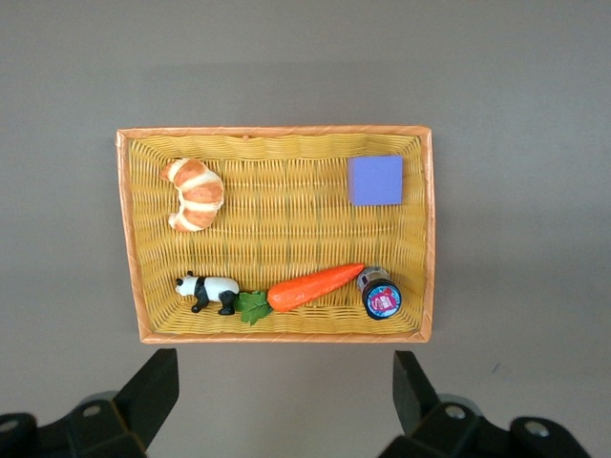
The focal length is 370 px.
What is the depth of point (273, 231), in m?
0.53
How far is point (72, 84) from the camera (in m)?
0.51
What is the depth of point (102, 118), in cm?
51.5
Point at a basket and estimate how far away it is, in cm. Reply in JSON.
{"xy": [287, 223], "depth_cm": 53.2}
